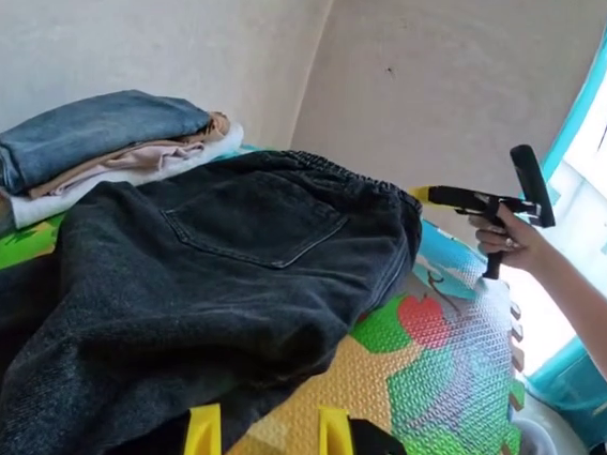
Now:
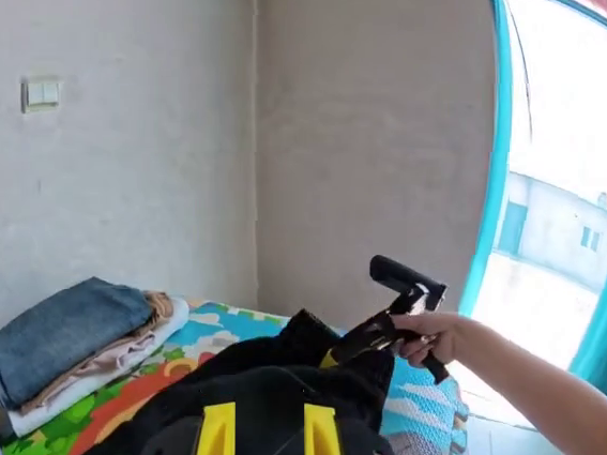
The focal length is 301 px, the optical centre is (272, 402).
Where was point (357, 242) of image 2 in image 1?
[406, 145]
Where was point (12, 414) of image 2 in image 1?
[16, 201]
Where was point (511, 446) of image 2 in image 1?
hidden
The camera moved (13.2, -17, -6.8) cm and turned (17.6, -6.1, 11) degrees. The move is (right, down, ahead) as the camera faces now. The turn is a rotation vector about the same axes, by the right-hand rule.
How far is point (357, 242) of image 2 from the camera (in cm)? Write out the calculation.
Match in image 1: (406, 145)
Lens distortion: too large to triangulate
Estimated depth: about 147.6 cm
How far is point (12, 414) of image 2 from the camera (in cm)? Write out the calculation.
Match in image 1: (16, 201)
Lens distortion: too large to triangulate
Estimated depth: about 52.3 cm
